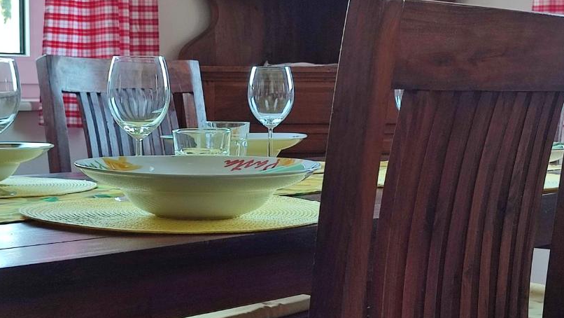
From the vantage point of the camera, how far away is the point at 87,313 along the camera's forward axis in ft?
2.18

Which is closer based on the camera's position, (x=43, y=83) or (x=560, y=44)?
(x=560, y=44)

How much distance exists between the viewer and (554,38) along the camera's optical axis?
688 millimetres

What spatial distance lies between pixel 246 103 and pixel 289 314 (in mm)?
1280

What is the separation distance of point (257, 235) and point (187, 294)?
0.09m

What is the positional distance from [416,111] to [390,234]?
0.30ft

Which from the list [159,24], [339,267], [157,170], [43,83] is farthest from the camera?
[159,24]

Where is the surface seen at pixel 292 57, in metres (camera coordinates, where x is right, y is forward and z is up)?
(0.04, 3.19, 0.38)

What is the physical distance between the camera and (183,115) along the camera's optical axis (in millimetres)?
2577

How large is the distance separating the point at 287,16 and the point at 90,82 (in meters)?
1.56

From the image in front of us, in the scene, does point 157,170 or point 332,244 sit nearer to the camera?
point 332,244

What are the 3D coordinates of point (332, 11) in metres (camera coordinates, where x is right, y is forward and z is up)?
(0.19, 3.18, 0.55)

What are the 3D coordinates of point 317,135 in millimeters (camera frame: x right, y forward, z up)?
(112, 2698, 74)

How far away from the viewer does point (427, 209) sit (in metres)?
0.64

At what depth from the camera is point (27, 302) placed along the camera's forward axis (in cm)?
63

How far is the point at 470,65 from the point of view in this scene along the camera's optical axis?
61 centimetres

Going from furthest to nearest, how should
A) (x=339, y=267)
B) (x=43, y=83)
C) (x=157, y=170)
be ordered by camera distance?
(x=43, y=83) > (x=157, y=170) > (x=339, y=267)

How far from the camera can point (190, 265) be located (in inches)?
28.7

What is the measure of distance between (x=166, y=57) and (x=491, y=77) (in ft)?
7.96

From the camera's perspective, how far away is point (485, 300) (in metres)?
0.74

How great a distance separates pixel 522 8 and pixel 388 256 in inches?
102

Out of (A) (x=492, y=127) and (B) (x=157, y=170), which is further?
(B) (x=157, y=170)

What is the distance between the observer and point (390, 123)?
2.51 metres
